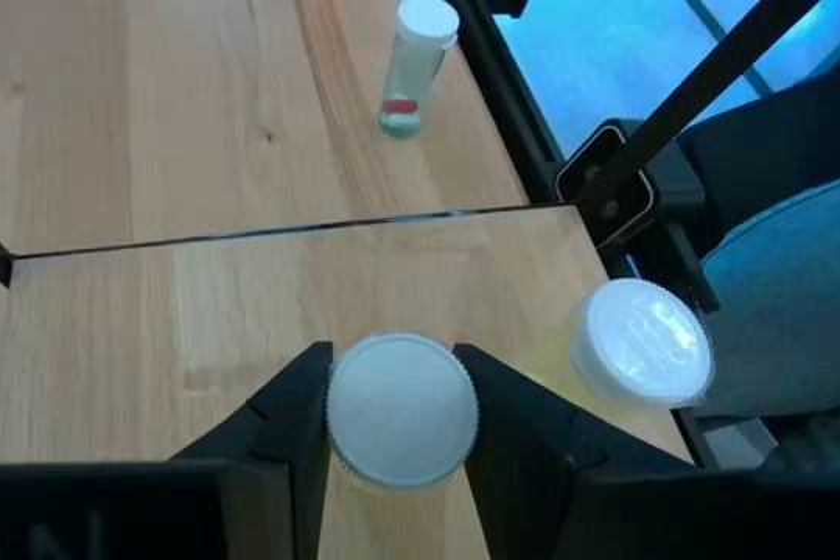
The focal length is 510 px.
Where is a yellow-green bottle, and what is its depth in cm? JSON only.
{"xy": [646, 343], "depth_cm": 9.9}
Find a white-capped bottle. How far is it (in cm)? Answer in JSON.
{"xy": [402, 408], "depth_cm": 8.7}
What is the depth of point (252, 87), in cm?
26.5
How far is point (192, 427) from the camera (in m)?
0.139
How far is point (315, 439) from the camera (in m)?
0.077
